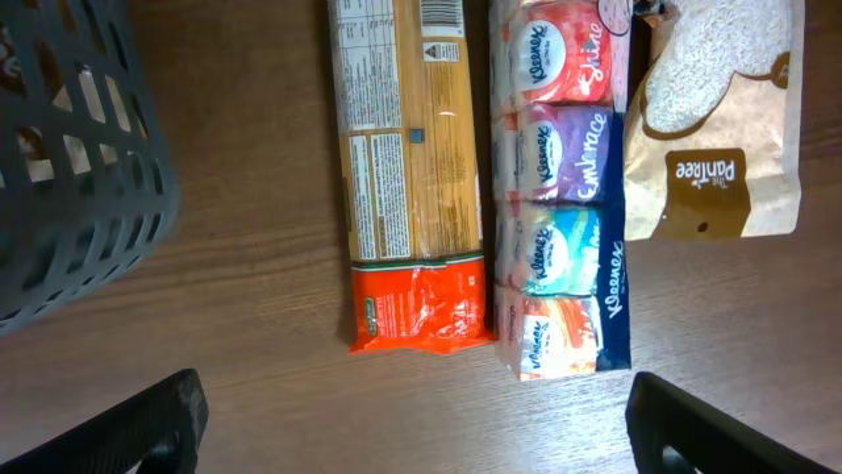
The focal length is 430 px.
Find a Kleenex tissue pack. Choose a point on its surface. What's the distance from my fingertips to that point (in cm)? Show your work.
Where the fingertips would meet: pixel (416, 392), depth ≈ 9.5 cm
Kleenex tissue pack: pixel (559, 198), depth ≈ 23.9 cm
Ahead = object depth - fingertip depth = 23.9 - 9.5 = 14.4 cm
Right of the fingertips ≈ 8.0 cm
Down from the fingertips ≈ -5.6 cm
Straight-line distance = √(ahead² + right² + down²) = √(14.4² + 8.0² + (-5.6)²) = 17.4 cm
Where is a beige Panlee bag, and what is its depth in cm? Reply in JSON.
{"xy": [717, 120], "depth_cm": 29.3}
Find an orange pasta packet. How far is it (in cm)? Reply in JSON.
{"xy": [405, 173], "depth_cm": 25.8}
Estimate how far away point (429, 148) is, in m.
0.259
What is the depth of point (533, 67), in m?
0.233
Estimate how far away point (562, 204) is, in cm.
23.9
